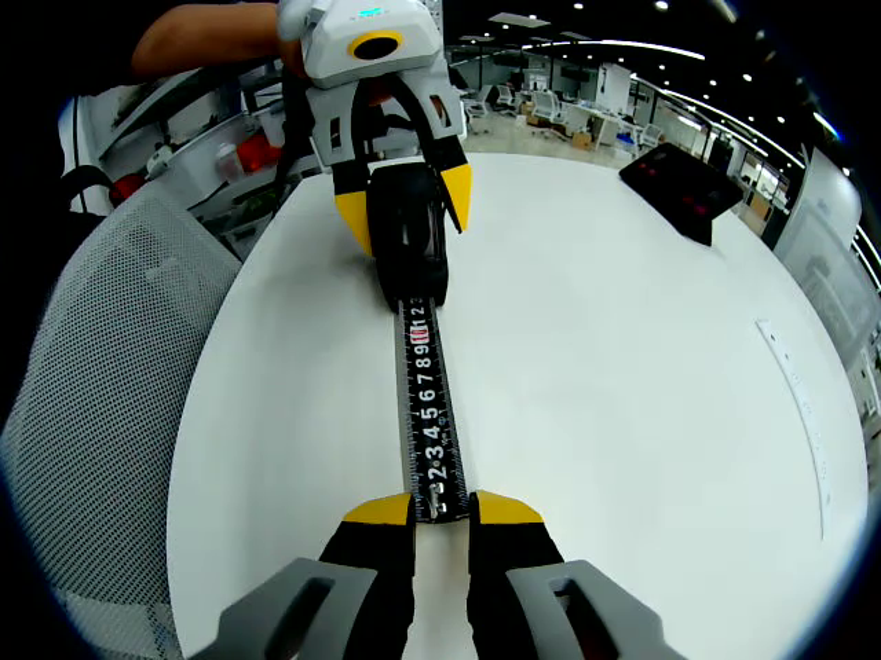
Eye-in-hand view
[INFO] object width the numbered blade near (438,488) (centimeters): 2.4
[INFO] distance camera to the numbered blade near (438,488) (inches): 4.6
